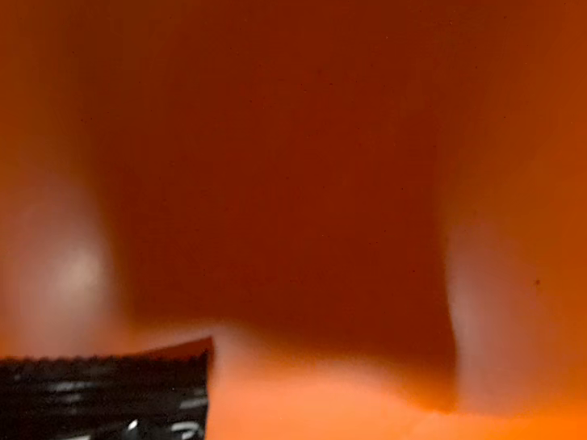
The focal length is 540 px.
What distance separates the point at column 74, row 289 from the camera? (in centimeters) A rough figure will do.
9 cm

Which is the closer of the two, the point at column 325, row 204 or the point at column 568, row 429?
the point at column 325, row 204

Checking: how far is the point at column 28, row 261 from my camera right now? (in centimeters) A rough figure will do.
9 cm

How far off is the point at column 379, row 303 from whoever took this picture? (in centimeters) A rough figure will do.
10 cm

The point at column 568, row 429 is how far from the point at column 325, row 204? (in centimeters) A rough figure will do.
7 cm

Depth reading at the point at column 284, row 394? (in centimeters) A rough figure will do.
11 cm

